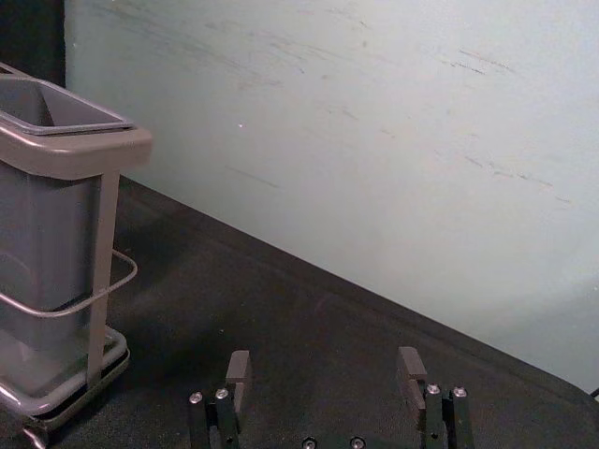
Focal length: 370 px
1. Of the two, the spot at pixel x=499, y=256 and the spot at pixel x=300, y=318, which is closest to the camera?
The spot at pixel x=300, y=318, it seems.
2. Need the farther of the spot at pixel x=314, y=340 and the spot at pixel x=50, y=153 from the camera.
The spot at pixel x=314, y=340, by depth.
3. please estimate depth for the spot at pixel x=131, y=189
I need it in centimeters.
The spot at pixel x=131, y=189 sits about 44.0 cm away.
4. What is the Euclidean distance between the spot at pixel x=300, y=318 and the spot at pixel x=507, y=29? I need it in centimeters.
Straight line: 52.4 cm.
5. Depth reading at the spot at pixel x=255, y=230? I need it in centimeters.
About 79.6 cm.
